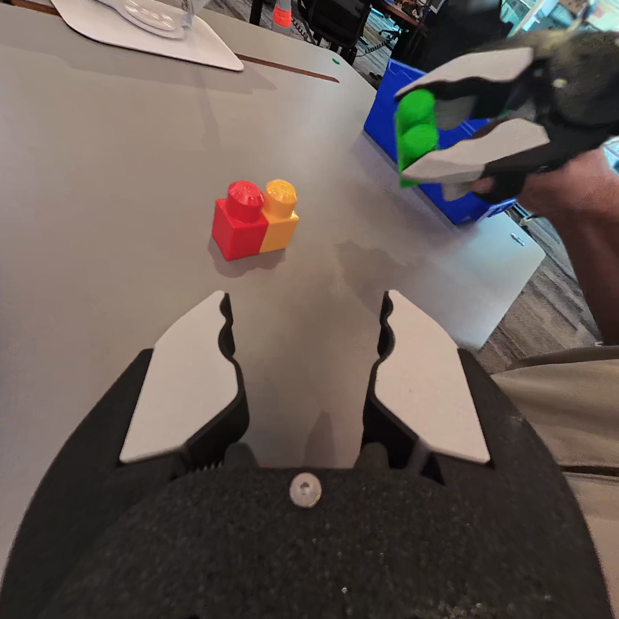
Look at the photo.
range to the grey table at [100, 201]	20.2 cm.
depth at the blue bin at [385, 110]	46.0 cm.
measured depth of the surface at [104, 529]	4.7 cm.
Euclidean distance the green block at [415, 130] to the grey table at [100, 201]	24.8 cm.
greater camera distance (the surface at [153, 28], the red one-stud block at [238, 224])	The surface at [153, 28].
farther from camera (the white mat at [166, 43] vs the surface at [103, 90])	The white mat at [166, 43].
